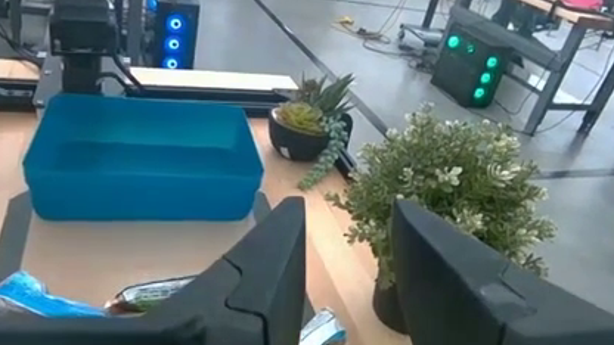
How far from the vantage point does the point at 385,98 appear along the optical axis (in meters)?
3.47

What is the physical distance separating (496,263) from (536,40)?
3.99 meters

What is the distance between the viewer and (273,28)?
443.4cm

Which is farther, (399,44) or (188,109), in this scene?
(399,44)

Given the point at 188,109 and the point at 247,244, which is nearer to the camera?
the point at 247,244

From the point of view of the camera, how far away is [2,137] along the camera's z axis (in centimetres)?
61.7

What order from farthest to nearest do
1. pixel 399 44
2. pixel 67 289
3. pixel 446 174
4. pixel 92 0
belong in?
pixel 399 44 → pixel 92 0 → pixel 67 289 → pixel 446 174

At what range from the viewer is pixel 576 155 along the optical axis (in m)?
3.41

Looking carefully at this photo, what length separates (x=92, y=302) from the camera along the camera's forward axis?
0.44 metres

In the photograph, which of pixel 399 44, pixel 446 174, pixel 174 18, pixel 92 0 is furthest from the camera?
pixel 399 44

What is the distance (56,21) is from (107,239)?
0.32 metres

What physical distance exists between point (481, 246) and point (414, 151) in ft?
1.11

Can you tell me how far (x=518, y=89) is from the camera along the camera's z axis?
13.160 feet

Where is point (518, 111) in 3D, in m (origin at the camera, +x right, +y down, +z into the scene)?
(1.702, -0.495, 3.805)

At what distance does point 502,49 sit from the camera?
3.47 metres

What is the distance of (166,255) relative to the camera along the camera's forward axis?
50.7 centimetres

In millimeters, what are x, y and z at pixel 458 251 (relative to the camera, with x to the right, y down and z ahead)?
(25, 13, 79)

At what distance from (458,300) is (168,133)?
0.65 metres

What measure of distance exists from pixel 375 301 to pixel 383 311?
14 millimetres

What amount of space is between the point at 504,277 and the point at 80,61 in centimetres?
71.8

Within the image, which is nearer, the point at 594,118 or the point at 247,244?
the point at 247,244

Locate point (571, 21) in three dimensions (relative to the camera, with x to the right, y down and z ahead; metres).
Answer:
(1.844, -1.054, 3.249)

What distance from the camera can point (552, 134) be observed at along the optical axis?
3.66 metres
